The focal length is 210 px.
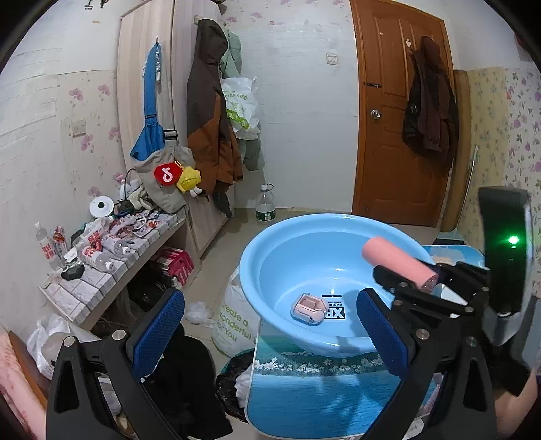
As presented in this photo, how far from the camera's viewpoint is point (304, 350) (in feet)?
0.74

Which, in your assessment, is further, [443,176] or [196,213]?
[443,176]

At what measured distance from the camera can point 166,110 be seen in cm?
74.4

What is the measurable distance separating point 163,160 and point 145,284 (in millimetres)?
564

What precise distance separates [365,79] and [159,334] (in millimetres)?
1680

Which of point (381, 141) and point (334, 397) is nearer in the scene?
point (334, 397)

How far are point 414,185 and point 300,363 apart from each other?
1734 millimetres

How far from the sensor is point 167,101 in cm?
73.1

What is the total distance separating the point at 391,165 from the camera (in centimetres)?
136.8

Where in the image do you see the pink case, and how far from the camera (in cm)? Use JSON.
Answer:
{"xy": [308, 309], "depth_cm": 25.6}

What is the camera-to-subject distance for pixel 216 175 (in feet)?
3.28

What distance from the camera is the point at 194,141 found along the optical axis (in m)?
0.87

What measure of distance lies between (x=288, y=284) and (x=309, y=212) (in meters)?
1.41

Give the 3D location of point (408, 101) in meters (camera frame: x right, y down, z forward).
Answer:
(1.022, -0.943, 1.056)

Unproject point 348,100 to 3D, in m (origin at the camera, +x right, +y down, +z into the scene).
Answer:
(0.565, -0.926, 1.206)

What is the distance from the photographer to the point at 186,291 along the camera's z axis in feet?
3.44

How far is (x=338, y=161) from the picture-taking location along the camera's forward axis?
4.790 ft
